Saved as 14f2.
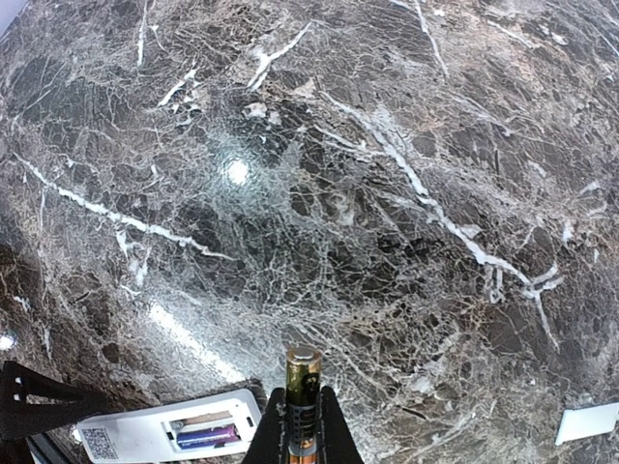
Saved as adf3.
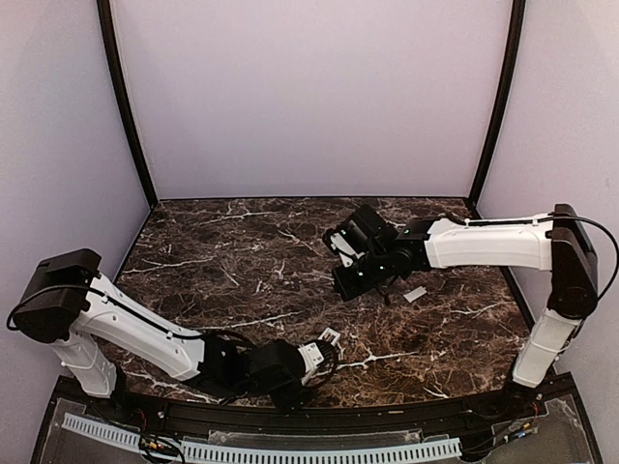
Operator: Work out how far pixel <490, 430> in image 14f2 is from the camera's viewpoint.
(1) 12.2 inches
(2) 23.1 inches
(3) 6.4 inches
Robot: (3) 6.4 inches
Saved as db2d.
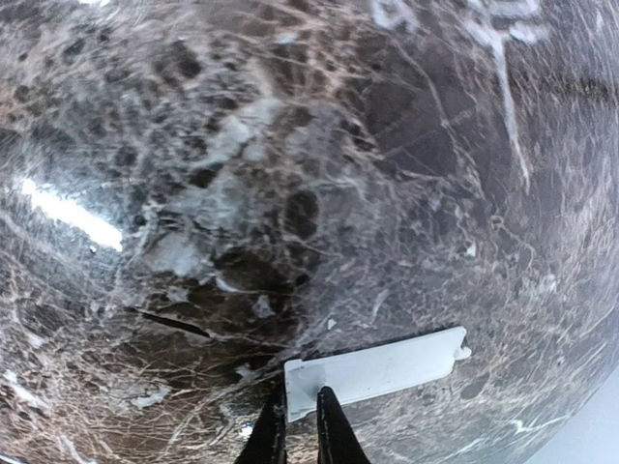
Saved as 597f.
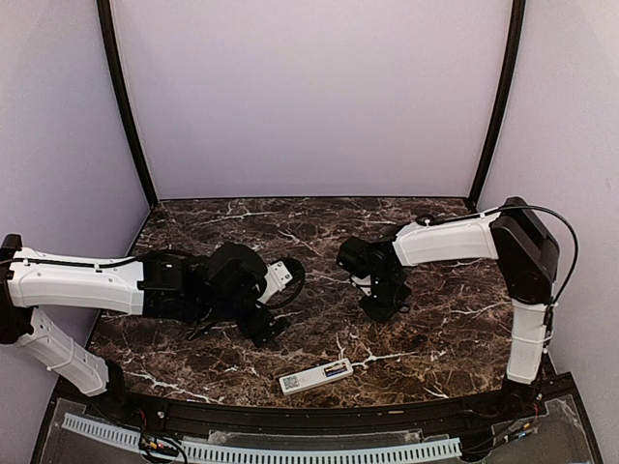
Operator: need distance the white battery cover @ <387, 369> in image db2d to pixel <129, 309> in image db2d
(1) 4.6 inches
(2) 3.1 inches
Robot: (2) 3.1 inches
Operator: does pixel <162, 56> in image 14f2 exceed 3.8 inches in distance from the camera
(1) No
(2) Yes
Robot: (2) Yes
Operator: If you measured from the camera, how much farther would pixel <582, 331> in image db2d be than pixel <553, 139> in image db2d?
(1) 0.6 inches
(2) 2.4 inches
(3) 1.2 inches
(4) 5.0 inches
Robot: (2) 2.4 inches
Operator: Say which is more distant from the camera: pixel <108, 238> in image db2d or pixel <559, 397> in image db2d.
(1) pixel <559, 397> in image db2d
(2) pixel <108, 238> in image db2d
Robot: (1) pixel <559, 397> in image db2d
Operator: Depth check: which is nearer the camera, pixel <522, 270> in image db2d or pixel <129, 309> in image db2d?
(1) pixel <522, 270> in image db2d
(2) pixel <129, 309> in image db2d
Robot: (2) pixel <129, 309> in image db2d
